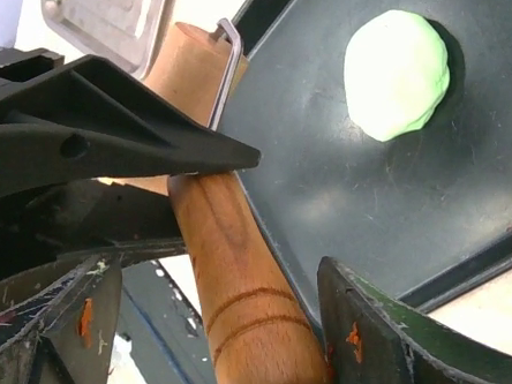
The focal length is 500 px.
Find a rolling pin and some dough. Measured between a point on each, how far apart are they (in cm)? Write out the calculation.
Rolling pin: pixel (264, 348), depth ≈ 11.9 cm
Dough: pixel (397, 74), depth ≈ 27.8 cm
Gap in the image plane ≈ 13.5 cm
Depth gap = 27.8 - 11.9 = 15.9 cm
Straight-line distance = sqrt(gap in the image plane^2 + depth gap^2) = sqrt(13.5^2 + 15.9^2) = 20.9 cm
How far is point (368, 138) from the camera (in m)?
0.321
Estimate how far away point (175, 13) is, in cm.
45.2
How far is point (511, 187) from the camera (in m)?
0.261
